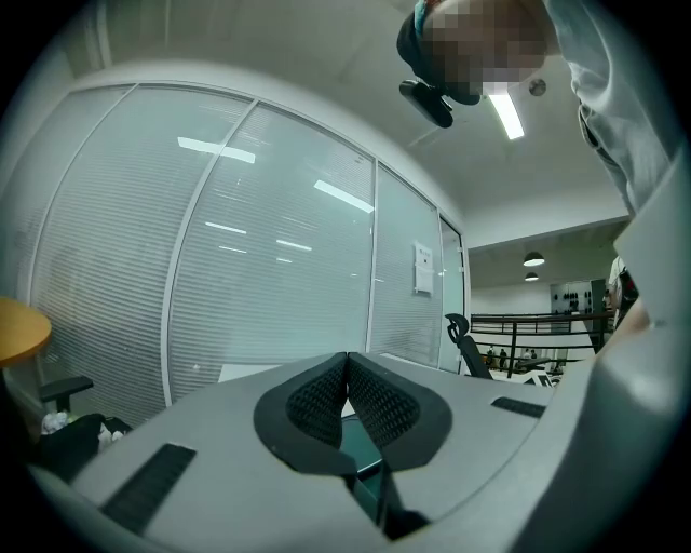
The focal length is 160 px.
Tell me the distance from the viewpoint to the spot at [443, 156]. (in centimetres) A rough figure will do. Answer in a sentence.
The spot at [443, 156] appears at a camera distance of 221 centimetres.
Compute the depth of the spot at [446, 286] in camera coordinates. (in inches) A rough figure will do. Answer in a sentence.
The spot at [446, 286] appears at a camera distance of 75 inches.
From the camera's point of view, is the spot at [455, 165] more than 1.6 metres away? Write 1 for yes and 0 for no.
1
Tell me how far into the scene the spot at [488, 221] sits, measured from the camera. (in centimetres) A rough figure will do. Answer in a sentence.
Measured from the camera, the spot at [488, 221] is 225 centimetres away.
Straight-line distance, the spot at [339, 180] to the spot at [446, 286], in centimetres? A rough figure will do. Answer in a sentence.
In the real scene, the spot at [339, 180] and the spot at [446, 286] are separated by 177 centimetres, point to point.
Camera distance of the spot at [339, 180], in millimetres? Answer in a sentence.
The distance from the camera to the spot at [339, 180] is 1104 millimetres.
